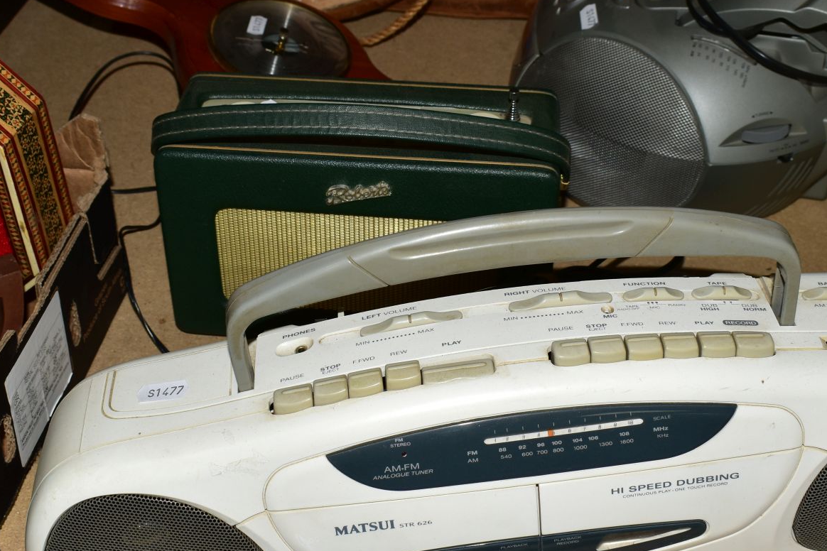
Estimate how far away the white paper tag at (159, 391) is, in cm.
62.5
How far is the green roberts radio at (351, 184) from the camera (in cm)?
74.2
